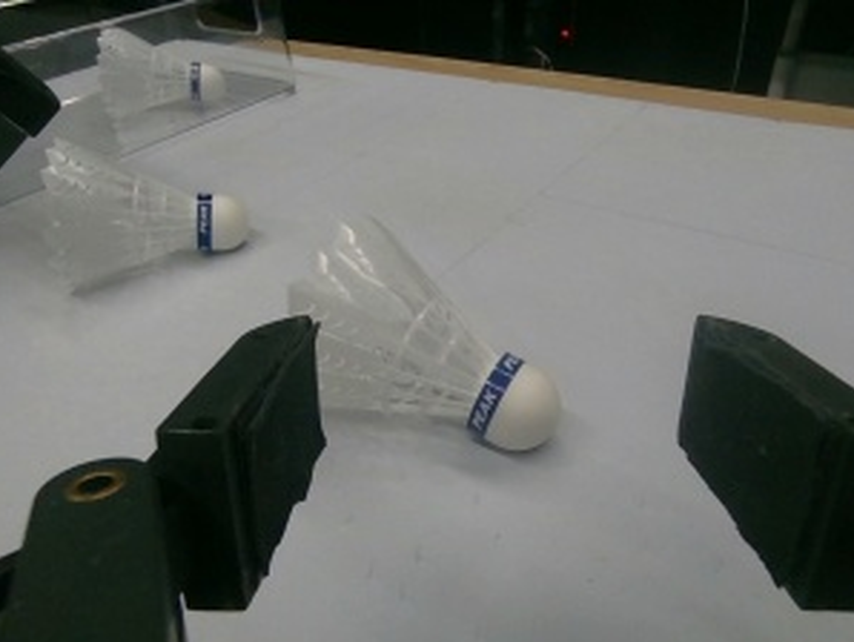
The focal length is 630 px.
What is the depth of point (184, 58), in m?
0.393
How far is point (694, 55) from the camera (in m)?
1.527
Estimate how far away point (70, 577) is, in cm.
5.4
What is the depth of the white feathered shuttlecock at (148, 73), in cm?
40.6
